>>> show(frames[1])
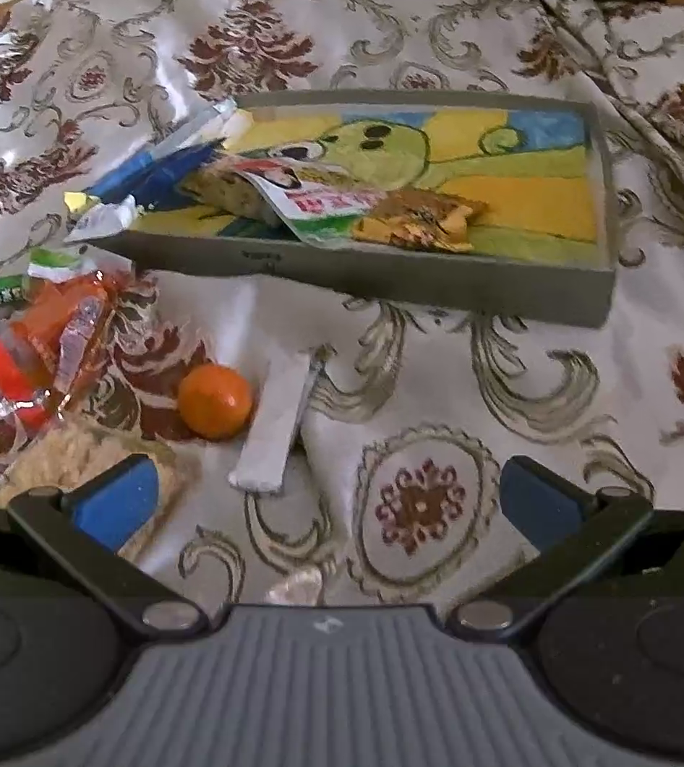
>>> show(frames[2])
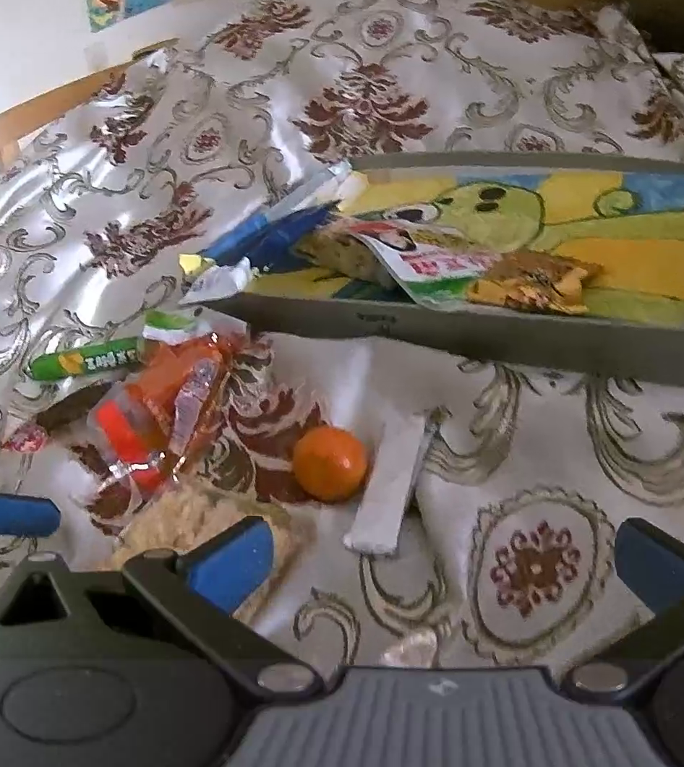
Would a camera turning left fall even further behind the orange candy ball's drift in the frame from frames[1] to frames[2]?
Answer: yes
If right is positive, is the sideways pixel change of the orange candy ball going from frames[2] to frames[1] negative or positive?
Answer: negative
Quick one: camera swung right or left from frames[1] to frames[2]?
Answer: left
